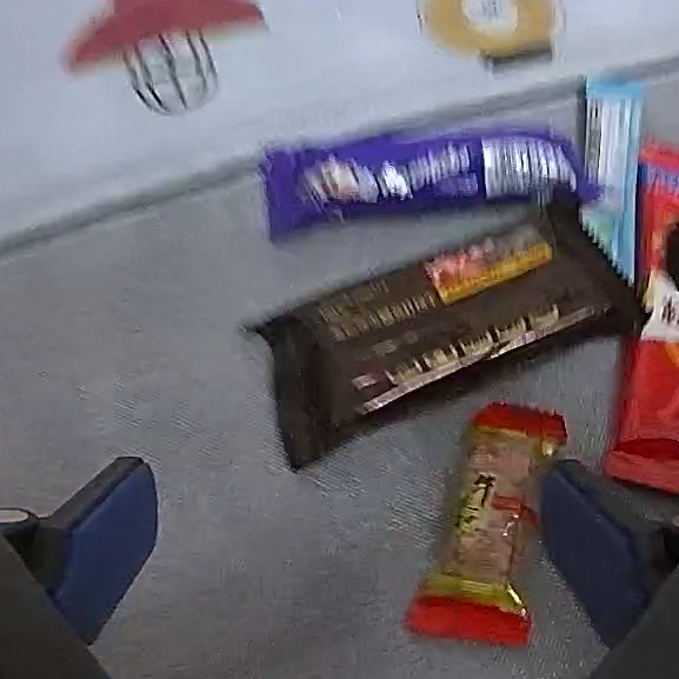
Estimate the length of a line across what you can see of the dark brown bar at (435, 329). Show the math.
Real size ≈ 11.4 cm
Edge pixels: (273, 397), (608, 258)
Size in the image = √((608 − 273)² + (397 − 258)²) = 363 px
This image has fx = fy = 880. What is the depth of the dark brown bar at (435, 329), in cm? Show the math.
Distance = focal length × real size / size in the image = 880 × 11.4 / 363 = 27.6 cm
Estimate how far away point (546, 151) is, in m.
0.296
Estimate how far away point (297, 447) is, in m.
0.245
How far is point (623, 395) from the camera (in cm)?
25.8
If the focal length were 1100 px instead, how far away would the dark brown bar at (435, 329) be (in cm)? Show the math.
Distance = focal length × real size / size in the image = 1100 × 11.4 / 363 = 34.5 cm
